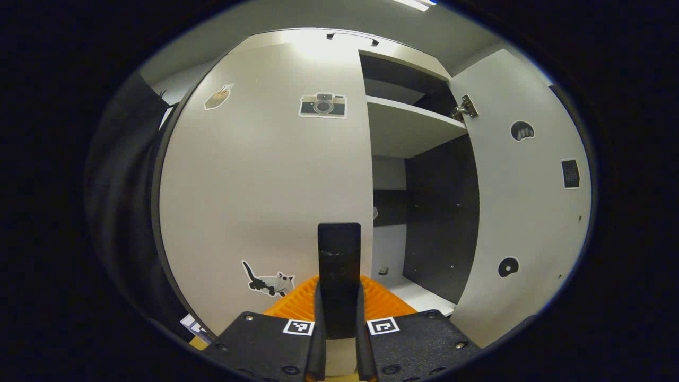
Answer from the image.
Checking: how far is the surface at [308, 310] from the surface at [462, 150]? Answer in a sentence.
As the crow flies, the surface at [308, 310] to the surface at [462, 150] is 38.5 cm.
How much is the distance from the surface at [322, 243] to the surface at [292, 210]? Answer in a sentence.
The distance from the surface at [322, 243] to the surface at [292, 210] is 5.0 cm.
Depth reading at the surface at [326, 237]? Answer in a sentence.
The surface at [326, 237] sits 13.0 cm from the camera.
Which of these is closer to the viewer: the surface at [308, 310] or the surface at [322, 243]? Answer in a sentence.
Measured from the camera, the closer of the surface at [308, 310] and the surface at [322, 243] is the surface at [308, 310].
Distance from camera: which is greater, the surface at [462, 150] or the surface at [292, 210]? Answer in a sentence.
Comparing the surface at [292, 210] and the surface at [462, 150], the more distant object is the surface at [462, 150].
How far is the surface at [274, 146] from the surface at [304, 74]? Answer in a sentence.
The estimated distance from the surface at [304, 74] to the surface at [274, 146] is 13.5 cm.
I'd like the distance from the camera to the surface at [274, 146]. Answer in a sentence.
Measured from the camera, the surface at [274, 146] is 15.9 cm away.
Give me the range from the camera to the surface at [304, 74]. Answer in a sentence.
The surface at [304, 74] has a depth from the camera of 17.6 cm.
